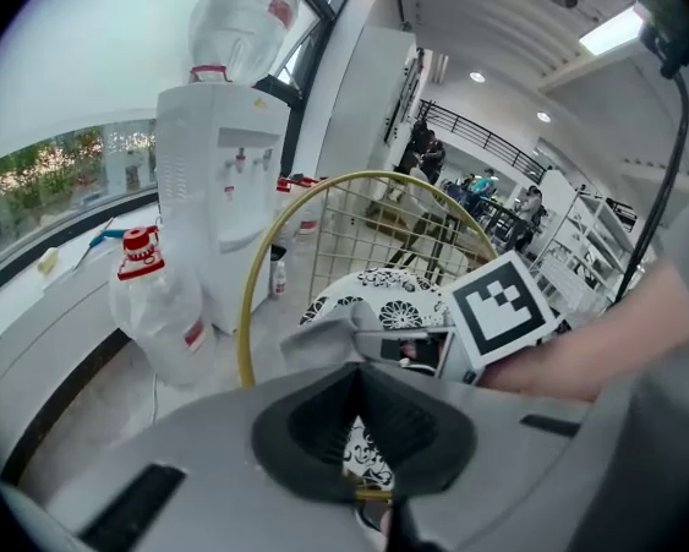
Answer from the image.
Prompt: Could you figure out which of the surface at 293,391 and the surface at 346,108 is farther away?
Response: surface at 346,108

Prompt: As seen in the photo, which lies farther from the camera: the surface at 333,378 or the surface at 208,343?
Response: surface at 208,343

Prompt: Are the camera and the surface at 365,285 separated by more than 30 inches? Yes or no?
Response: No

